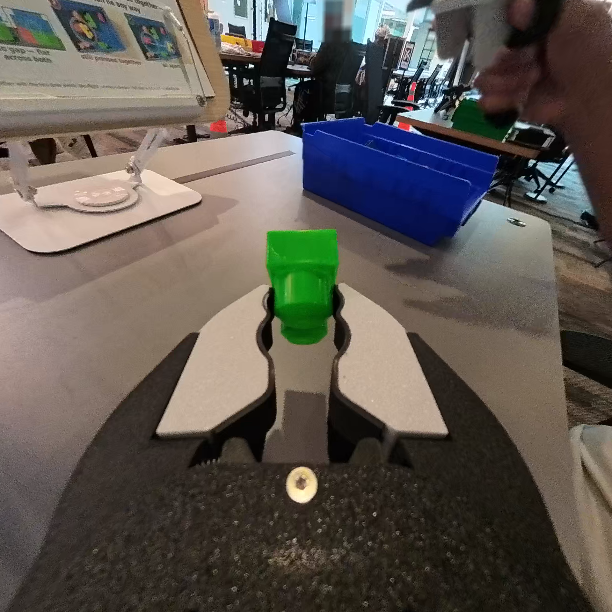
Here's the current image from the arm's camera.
The surface at <4, 20> appears at a camera distance of 19.6 cm.
The camera depth at the surface at <524, 411> is 22.0 cm.
In this image, the depth of the surface at <295, 68> is roughly 293.0 cm.
The estimated depth of the surface at <524, 128> from the camera is 129.2 cm.
From where the picture was taken, the surface at <478, 535> is about 4.3 cm away.
Of the surface at <23, 554> and the surface at <603, 258>, the one with the larger depth is the surface at <603, 258>.
